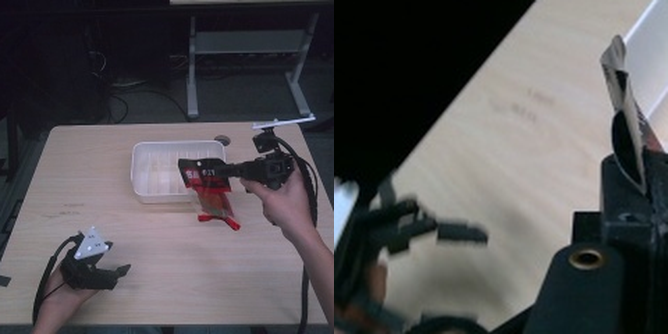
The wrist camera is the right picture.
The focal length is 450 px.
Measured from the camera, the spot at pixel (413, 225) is 37.2 cm away.
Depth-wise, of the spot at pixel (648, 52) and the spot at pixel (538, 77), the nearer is the spot at pixel (648, 52).
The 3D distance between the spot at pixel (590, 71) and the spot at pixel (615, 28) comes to 5.9 cm.
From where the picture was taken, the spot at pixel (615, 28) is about 47.6 cm away.
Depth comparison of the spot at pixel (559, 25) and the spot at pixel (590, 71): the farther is the spot at pixel (559, 25).
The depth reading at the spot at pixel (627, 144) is 9.1 cm.
